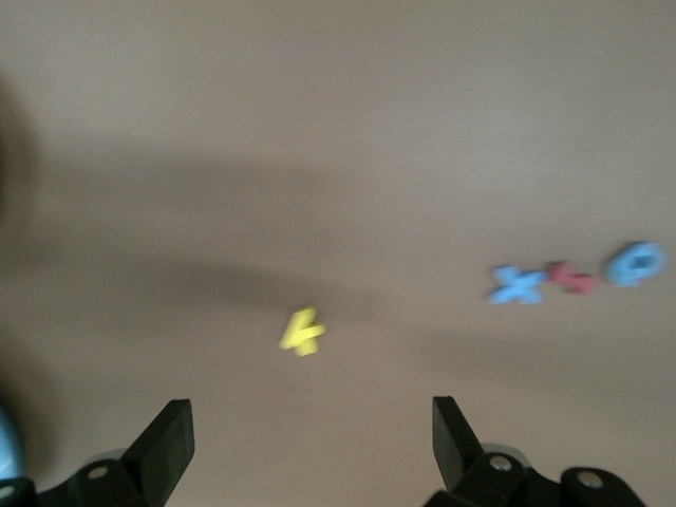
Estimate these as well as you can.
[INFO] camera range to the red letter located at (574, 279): 30.5 centimetres
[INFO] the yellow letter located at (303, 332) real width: 2.5 centimetres
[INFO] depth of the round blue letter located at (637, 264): 30.0 centimetres
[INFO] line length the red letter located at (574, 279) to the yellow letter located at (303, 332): 20.8 centimetres
